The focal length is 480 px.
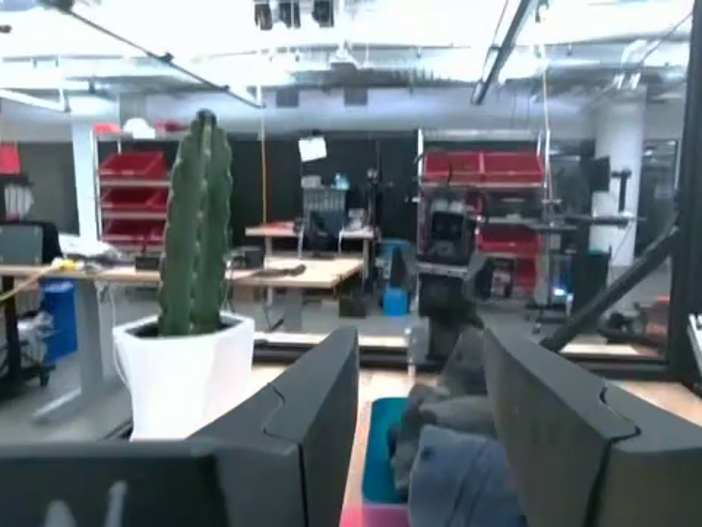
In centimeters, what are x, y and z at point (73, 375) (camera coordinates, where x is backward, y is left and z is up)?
(-366.1, 207.5, -84.2)

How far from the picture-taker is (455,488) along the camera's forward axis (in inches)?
11.06

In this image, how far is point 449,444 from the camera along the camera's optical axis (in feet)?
0.97

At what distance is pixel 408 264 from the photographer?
59.5cm

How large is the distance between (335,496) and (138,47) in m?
5.52

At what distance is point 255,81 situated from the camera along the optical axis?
5214 millimetres

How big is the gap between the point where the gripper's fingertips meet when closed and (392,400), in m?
0.42

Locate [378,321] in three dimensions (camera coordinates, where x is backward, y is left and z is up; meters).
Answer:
(-3.606, -0.211, -0.441)

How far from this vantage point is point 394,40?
15.080ft

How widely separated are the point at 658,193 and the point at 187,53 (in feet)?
16.03

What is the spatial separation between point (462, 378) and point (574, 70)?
205.74 inches

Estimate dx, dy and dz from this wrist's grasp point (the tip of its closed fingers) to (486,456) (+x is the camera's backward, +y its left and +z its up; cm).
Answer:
(-17.2, -6.5, -9.6)

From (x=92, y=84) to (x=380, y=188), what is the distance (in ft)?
10.98

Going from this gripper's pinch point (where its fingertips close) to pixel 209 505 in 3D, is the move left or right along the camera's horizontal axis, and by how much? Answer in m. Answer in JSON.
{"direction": "left", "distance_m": 0.028}

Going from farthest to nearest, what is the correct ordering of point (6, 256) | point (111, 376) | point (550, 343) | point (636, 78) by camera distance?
point (636, 78) → point (111, 376) → point (6, 256) → point (550, 343)

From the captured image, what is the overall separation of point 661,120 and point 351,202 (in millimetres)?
3229

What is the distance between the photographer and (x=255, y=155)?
17.011 ft

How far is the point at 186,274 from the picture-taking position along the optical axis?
0.52m

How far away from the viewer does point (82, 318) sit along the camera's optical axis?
3255 mm

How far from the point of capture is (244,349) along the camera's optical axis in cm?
53.7

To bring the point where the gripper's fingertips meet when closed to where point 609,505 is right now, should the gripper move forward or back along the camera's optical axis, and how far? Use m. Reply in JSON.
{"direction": "back", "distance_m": 0.051}

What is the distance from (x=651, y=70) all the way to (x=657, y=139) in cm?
67.8

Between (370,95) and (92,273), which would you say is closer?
(92,273)

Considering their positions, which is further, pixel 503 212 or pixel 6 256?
pixel 503 212

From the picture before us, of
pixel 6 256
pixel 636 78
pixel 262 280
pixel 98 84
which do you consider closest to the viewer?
pixel 262 280

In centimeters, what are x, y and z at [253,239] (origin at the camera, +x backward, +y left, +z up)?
(-498.7, 99.7, 24.8)

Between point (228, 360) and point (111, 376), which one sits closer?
point (228, 360)
